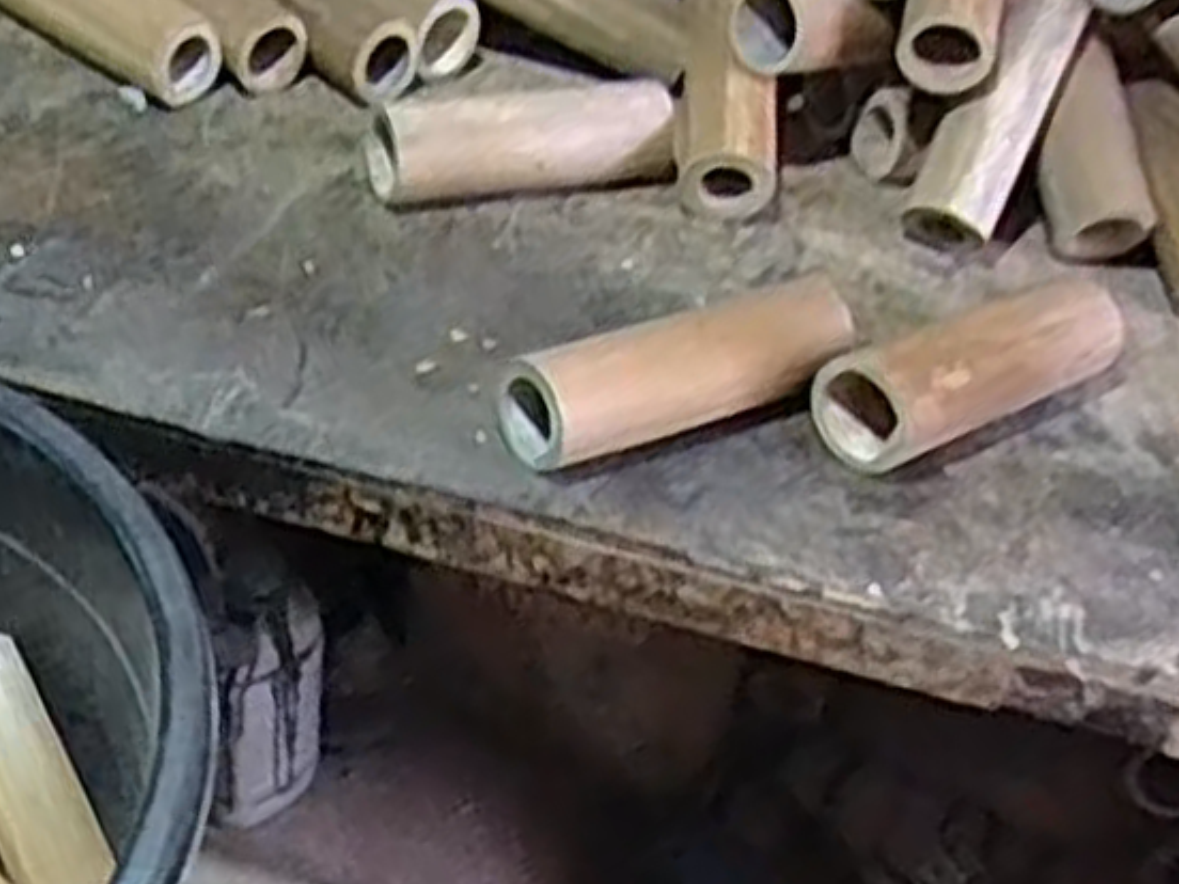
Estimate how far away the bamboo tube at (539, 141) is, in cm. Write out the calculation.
Endpoints: (363, 158), (676, 127)
True size ≈ 18.3 cm
Size in pixels = √((676 - 363)² + (158 - 127)²) = 315 px
Focal length ≈ 1540 px
Distance = focal length × true size / size in pixels = 1540 × 18.3 / 315 = 89.5 cm
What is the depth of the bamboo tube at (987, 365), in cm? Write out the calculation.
Endpoints: (817, 434), (1118, 305)
True size ≈ 16.5 cm
Size in pixels = √((1118 - 817)² + (434 - 305)²) = 327 px
Distance = focal length × true size / size in pixels = 1540 × 16.5 / 327 = 77.7 cm
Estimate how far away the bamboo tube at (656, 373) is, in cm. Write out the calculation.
Endpoints: (499, 424), (854, 325)
True size ≈ 18.0 cm
Size in pixels = √((854 - 499)² + (424 - 325)²) = 369 px
Distance = focal length × true size / size in pixels = 1540 × 18.0 / 369 = 75.1 cm
